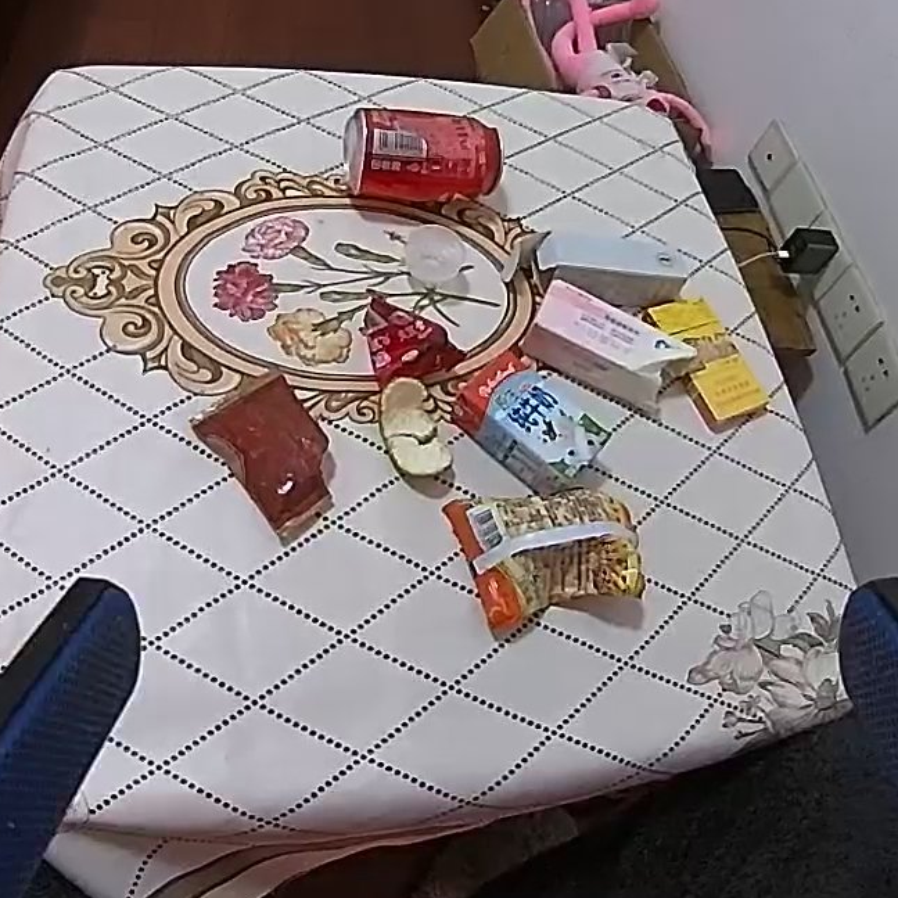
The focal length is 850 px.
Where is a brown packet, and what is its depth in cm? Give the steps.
Pixel: (268, 458)
Edges: (240, 484), (317, 422)
Size in the image = sqrt((317 - 240)**2 + (484 - 422)**2) = 99 px
True size ~ 5.7 cm
Depth = focal length * true size / size in the image = 850 * 5.7 / 99 = 48.9 cm
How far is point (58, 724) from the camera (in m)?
0.083
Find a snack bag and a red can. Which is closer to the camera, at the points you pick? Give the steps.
Snack bag: at (549, 557), depth ~ 46.3 cm
Red can: at (424, 155), depth ~ 58.9 cm
Compare the depths: 46.3 < 58.9
Closer: snack bag
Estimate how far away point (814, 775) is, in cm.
44.0
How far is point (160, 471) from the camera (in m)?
0.457
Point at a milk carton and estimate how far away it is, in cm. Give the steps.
Pixel: (531, 426)
Edges: (473, 377), (587, 470)
Size in the image = sqrt((587 - 473)**2 + (470 - 377)**2) = 147 px
True size ~ 8.9 cm
Depth = focal length * true size / size in the image = 850 * 8.9 / 147 = 51.5 cm
